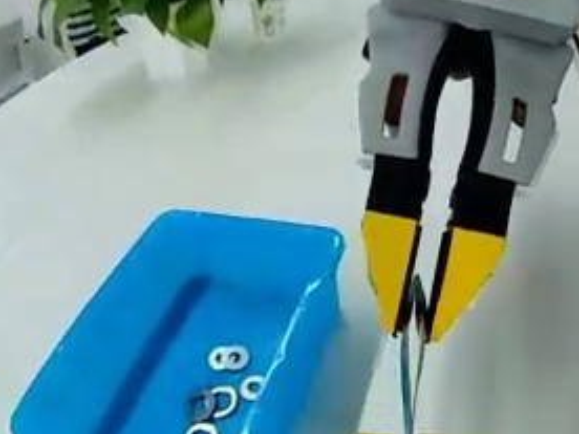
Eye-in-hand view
What depth does the camera see point <403, 76> at? No need to be exact.
around 6 in
Distance of point <422, 118> from camera < 3 in? True or false?
false
distance camera point <470, 9>
No need to be exact.
around 5 in
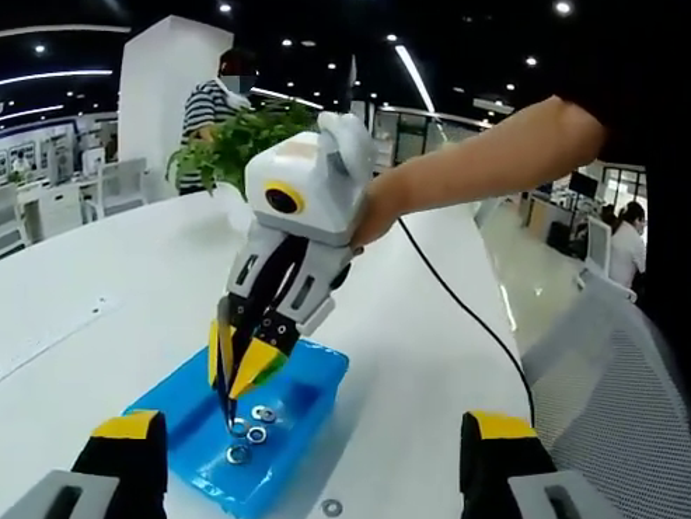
What depth does the camera see the tweezers at pixel <224, 400> at? No need to be exact.
around 7 in
Distance of point <254, 414> from camera < 6 in? True or false?
false
distance camera point <247, 255>
No need to be exact.
around 9 in
